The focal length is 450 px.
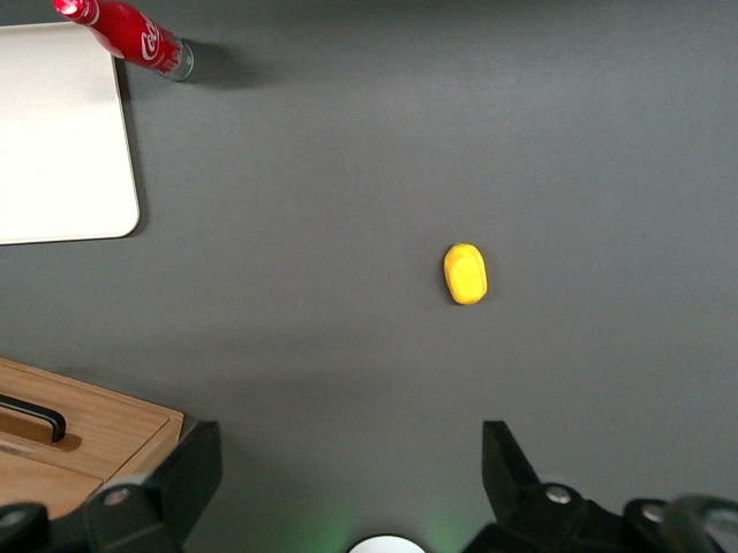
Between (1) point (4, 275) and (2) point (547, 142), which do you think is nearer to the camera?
(2) point (547, 142)

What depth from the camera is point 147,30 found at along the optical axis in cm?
45.7

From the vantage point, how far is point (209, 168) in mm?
582

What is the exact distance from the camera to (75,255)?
0.607 metres

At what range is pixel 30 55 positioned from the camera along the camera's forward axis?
21.96 inches

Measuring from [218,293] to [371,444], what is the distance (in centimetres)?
31.3

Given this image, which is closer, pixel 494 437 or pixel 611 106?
pixel 494 437

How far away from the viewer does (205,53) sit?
55.4 centimetres

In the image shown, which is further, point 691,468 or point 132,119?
point 691,468

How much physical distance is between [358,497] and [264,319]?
0.310 metres

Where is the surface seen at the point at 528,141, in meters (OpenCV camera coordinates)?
(0.199, -0.175, 0.570)

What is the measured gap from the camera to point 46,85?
56.4 cm

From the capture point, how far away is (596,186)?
57.9cm

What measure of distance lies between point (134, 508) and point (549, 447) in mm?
670

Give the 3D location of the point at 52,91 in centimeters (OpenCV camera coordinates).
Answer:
(-41.4, -23.9, 56.6)

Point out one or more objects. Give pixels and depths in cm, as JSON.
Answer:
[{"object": "coke bottle", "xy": [130, 35], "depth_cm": 44.0}]

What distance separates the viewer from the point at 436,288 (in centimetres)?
60.9

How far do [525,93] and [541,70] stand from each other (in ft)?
0.109
